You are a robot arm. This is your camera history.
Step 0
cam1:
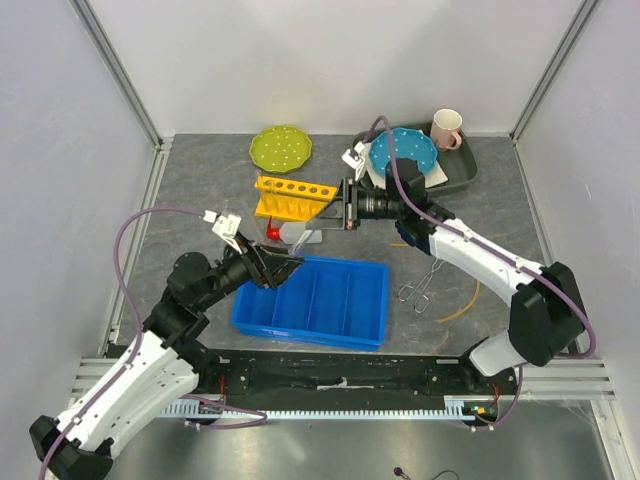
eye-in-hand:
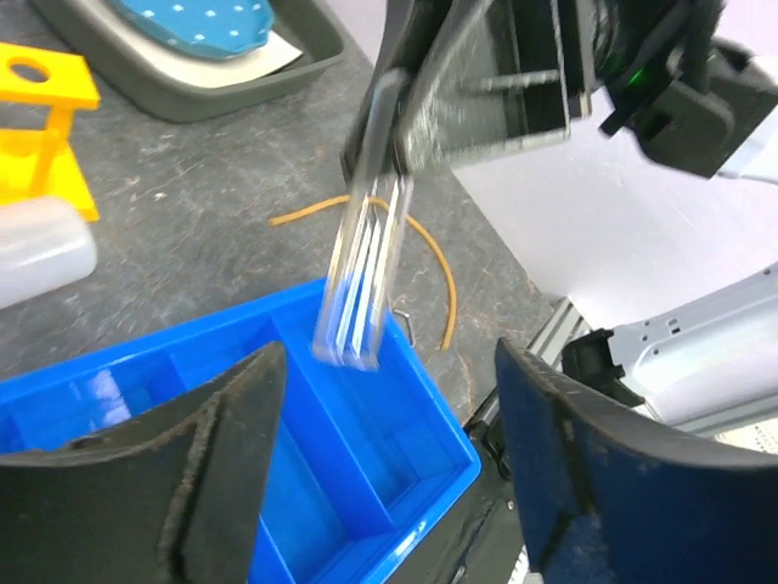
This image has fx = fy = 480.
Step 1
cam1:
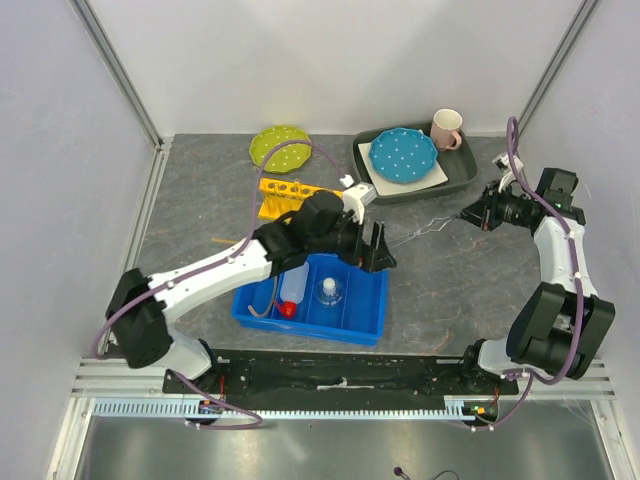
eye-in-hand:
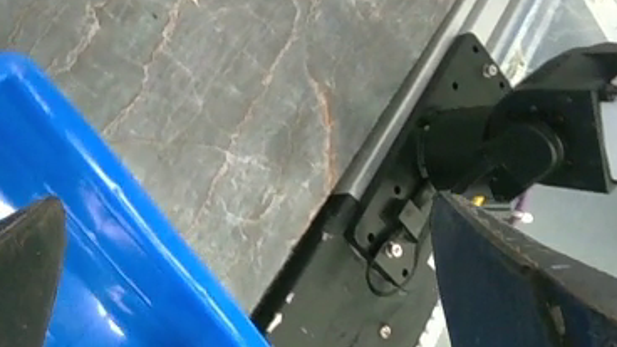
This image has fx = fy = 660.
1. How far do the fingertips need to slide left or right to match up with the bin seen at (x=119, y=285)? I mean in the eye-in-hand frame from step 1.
67 millimetres left
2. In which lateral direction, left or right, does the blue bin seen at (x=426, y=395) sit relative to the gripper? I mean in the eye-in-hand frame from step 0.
right
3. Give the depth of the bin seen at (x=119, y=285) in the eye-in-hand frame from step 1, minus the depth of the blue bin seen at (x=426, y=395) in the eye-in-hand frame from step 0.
-61 millimetres
